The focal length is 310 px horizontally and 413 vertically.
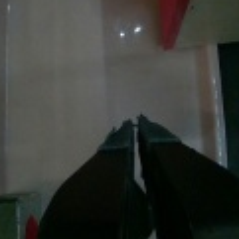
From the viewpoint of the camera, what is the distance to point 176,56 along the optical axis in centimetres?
19.8

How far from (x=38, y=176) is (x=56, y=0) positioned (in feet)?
0.285

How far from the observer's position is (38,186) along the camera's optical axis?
0.192 metres

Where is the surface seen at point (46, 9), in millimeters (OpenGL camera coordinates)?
(-49, 55, -205)

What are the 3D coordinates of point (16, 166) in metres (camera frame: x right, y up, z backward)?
(-0.063, -0.022, -0.193)

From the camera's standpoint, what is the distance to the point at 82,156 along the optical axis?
0.193 meters

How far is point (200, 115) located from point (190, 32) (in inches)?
1.66

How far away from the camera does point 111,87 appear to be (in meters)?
0.197

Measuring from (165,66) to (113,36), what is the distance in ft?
0.119

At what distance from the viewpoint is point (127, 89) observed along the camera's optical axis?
19.6 centimetres

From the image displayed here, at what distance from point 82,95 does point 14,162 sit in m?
0.052

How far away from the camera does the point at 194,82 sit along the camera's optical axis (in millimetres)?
195

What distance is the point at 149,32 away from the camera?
0.200 m

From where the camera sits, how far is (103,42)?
0.200m

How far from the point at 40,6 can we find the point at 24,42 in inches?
0.82

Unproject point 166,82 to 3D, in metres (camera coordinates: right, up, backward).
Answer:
(0.030, 0.018, -0.196)

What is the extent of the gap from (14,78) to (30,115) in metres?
0.022

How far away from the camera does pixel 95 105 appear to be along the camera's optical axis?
7.72 inches
